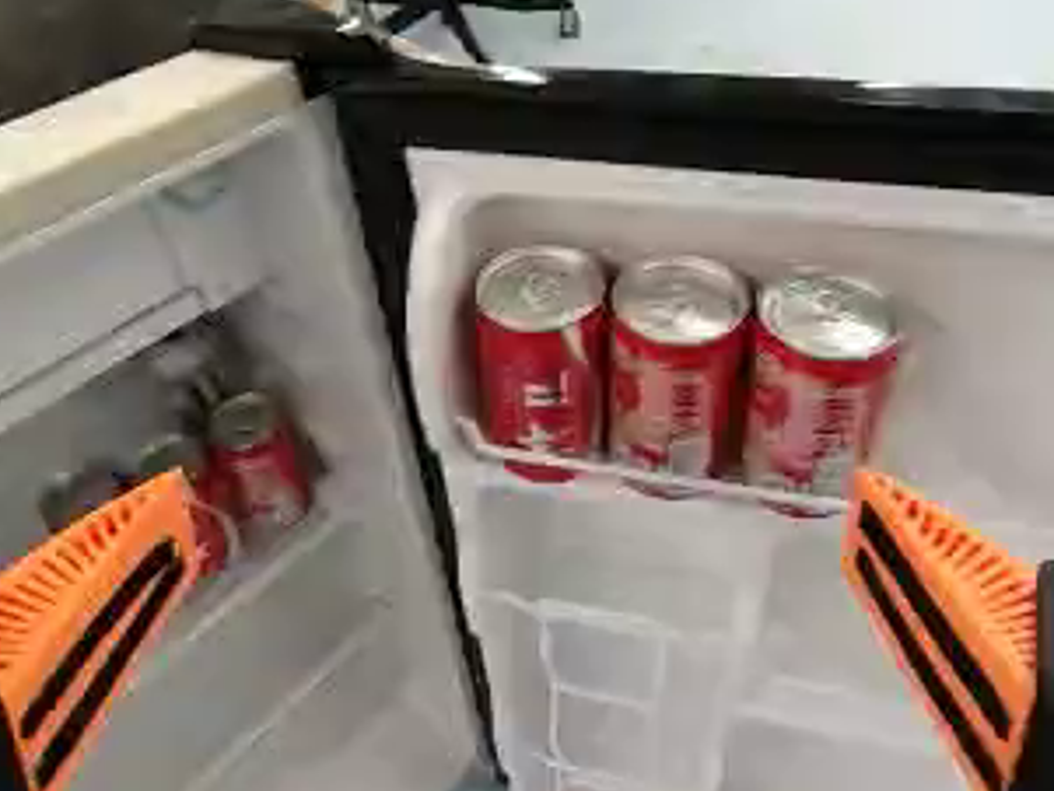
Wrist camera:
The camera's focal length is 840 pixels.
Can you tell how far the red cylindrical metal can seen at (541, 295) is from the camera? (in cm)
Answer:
approx. 34.3 cm
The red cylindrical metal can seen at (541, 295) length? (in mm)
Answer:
approx. 89 mm
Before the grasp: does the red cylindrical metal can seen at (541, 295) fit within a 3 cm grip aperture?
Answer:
no
